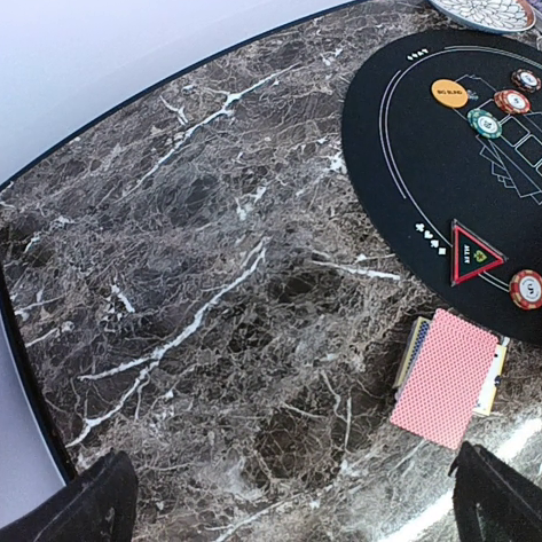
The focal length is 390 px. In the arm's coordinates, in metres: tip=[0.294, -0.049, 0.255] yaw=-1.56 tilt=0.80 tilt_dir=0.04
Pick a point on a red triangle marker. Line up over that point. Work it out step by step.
Red triangle marker: pixel (470, 253)
Spot straight below the gripper: (302, 436)
Gap right in the picture: about 0.172 m
Gap up in the picture: about 0.163 m
Picture right, in the arm's axes = (cos(yaw), sin(yaw)) = (cos(-1.56), sin(-1.56)) = (0.011, -1.000)
Picture up, in the arm's axes = (-sin(yaw), cos(yaw)) = (1.000, 0.011)
Move = gap right * picture right + gap up * picture up = 0.172 * (0.011, -1.000) + 0.163 * (1.000, 0.011) = (0.165, -0.170) m
Goal = tip + move = (0.294, -0.049) + (0.165, -0.170) = (0.459, -0.219) m
Length of the move = sqrt(0.165^2 + (-0.170)^2) = 0.237 m
Lined up before the move (within 0.02 m)? 0.237 >= 0.02, so no
